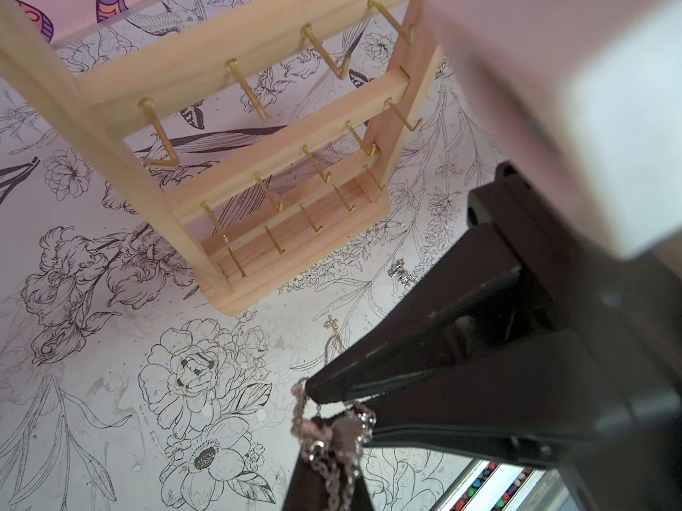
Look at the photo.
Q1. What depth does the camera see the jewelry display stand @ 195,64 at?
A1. ~13.0 centimeters

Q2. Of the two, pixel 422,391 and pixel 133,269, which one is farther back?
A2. pixel 133,269

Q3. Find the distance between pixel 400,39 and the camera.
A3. ~23.4 centimeters

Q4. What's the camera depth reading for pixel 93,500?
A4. ~29.7 centimeters

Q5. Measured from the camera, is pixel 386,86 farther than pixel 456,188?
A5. no

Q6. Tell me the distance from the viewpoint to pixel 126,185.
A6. ~15.0 centimeters

